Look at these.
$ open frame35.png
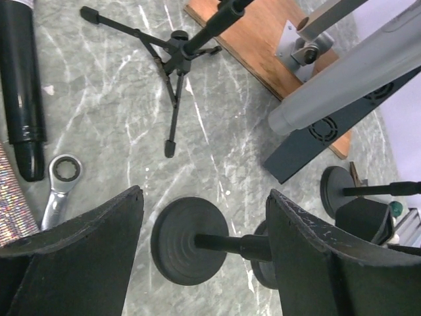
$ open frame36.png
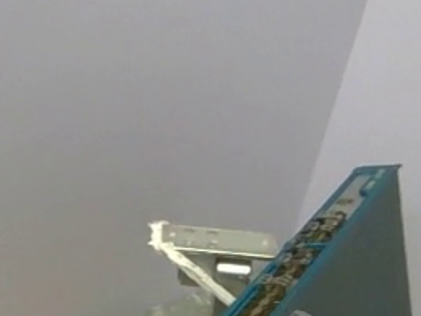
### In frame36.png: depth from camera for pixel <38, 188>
Pixel <38, 188> sits 725mm from the camera.

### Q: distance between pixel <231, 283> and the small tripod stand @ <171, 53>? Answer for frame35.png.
In the real scene, pixel <231, 283> and the small tripod stand @ <171, 53> are separated by 312mm, point to point.

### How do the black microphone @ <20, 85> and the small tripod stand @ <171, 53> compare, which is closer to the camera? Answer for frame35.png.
Of the small tripod stand @ <171, 53> and the black microphone @ <20, 85>, the one nearer the lens is the black microphone.

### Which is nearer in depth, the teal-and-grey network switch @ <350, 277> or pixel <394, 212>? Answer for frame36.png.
In the comparison between the teal-and-grey network switch @ <350, 277> and pixel <394, 212>, the closer to the camera is the teal-and-grey network switch @ <350, 277>.

